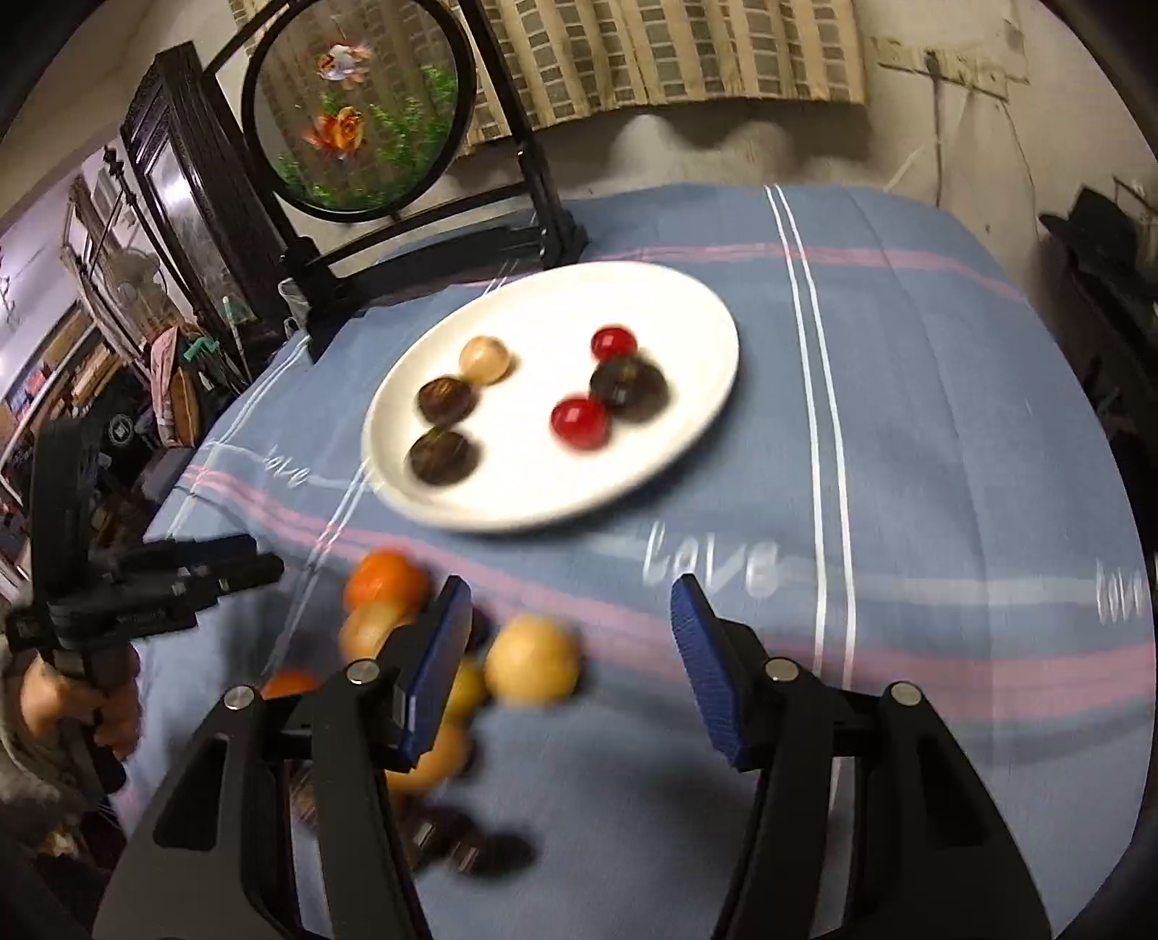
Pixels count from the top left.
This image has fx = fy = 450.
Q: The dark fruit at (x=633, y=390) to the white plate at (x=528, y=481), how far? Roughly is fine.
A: Close to 79 millimeters.
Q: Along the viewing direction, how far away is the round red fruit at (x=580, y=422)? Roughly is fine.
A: Roughly 238 millimeters.
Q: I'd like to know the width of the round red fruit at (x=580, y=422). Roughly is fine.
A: My estimate is 32 millimeters.
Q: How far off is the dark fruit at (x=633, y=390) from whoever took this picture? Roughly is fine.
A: 243 millimeters.
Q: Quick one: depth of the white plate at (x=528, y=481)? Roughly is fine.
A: Maybe 254 millimeters.
